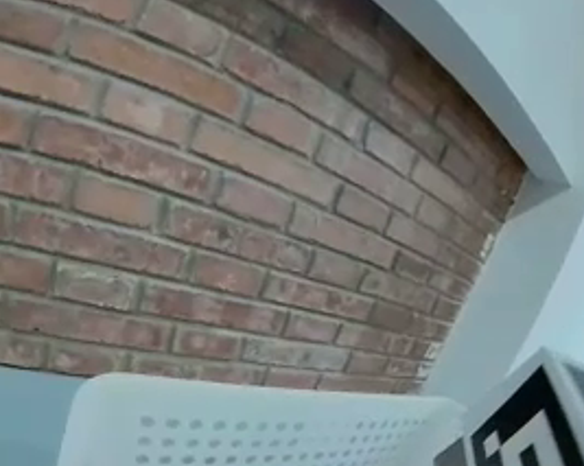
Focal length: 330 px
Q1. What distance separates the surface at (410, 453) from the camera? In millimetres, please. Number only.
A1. 288

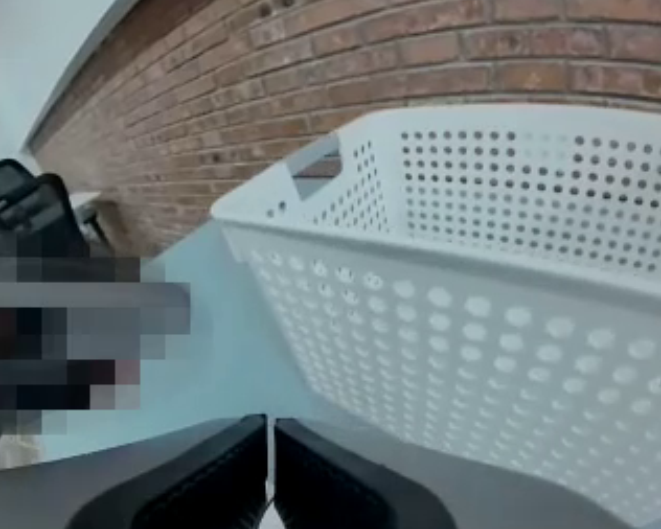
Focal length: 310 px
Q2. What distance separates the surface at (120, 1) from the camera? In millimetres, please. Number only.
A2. 609

